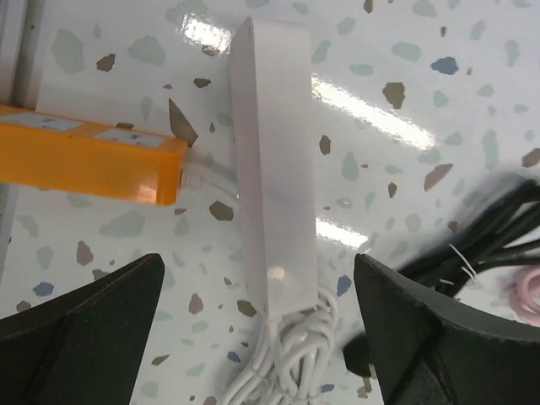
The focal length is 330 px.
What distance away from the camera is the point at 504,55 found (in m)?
0.223

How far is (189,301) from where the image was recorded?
0.890ft

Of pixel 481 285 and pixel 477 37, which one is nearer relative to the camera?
pixel 477 37

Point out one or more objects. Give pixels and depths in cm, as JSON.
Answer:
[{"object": "orange strip", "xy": [93, 160], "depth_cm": 17.3}, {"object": "white strip", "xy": [270, 169], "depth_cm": 16.8}]

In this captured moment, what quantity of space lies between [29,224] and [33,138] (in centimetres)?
9.6

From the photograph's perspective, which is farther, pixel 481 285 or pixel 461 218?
pixel 481 285

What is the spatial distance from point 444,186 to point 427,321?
20.6cm

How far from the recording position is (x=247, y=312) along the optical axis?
11.10 inches

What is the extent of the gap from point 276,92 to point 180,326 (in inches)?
8.43

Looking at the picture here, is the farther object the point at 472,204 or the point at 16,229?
the point at 472,204

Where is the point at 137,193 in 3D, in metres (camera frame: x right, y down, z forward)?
(-0.076, -0.006, 0.182)

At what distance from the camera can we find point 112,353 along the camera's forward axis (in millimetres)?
100

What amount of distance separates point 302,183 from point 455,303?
0.100 meters

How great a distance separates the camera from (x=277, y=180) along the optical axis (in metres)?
0.170

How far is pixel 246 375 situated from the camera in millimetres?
274

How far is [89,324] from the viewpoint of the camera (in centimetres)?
8.7

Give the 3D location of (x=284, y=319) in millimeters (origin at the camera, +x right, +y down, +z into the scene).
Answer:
(6, 75, 216)

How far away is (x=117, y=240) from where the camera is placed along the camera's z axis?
0.243 m
